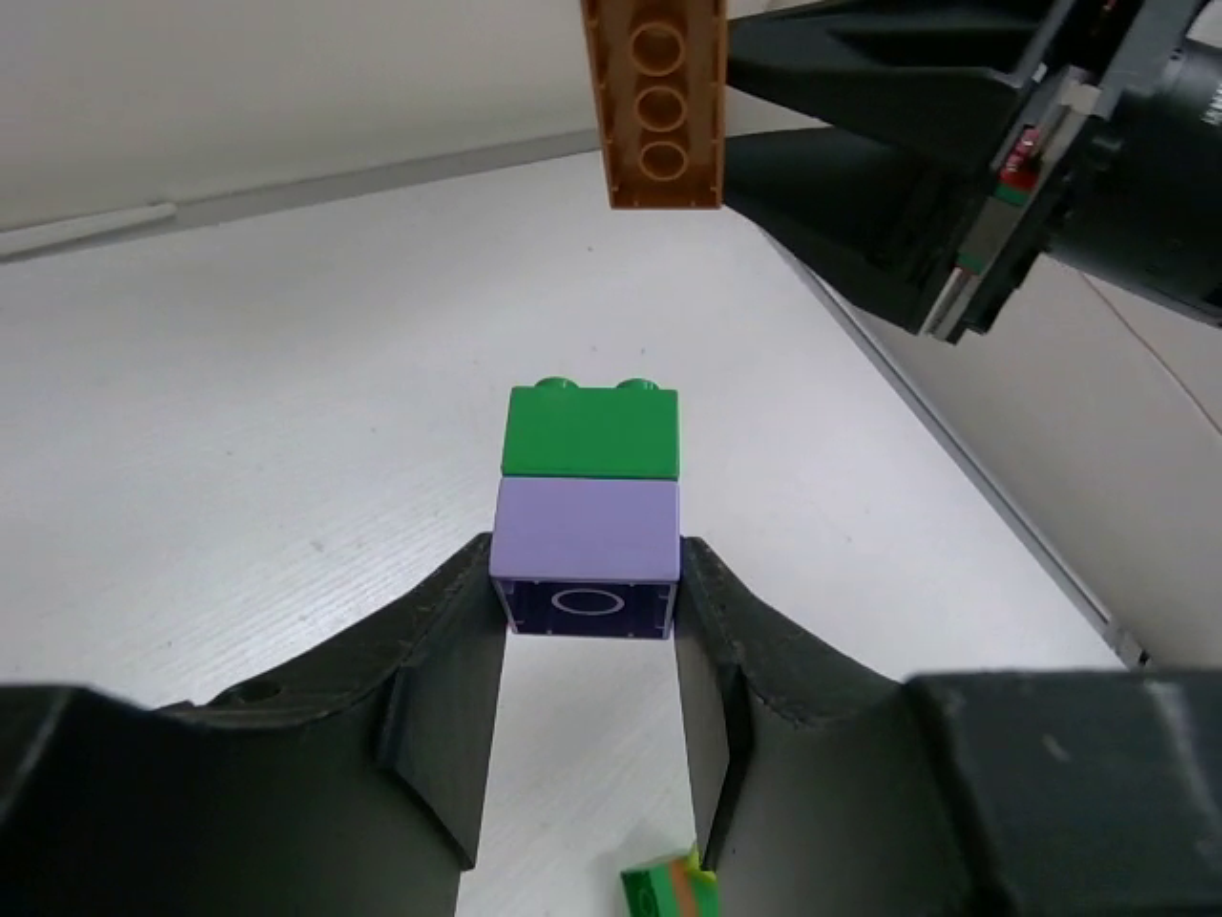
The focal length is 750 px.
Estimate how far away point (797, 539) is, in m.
0.533
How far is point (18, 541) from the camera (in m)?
0.324
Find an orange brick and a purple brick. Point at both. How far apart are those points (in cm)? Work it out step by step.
Orange brick: pixel (655, 48), depth ≈ 16.6 cm
Purple brick: pixel (583, 564), depth ≈ 12.2 cm
Gap across the image ≈ 11.0 cm
Depth gap = 16.6 - 12.2 = 4.4 cm
Distance = √(gap across the image² + depth gap²) = √(11.0² + 4.4²) = 11.8 cm
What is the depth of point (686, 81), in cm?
17.3
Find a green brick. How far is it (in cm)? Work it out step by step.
Position in the image: (566, 430)
Edge pixels: (507, 427), (679, 430)
Apparent size = √((679 - 507)² + (430 - 427)²) = 172 px
Actual size ≈ 3.1 cm
Distance = focal length × actual size / apparent size = 750 × 3.1 / 172 = 13.5 cm
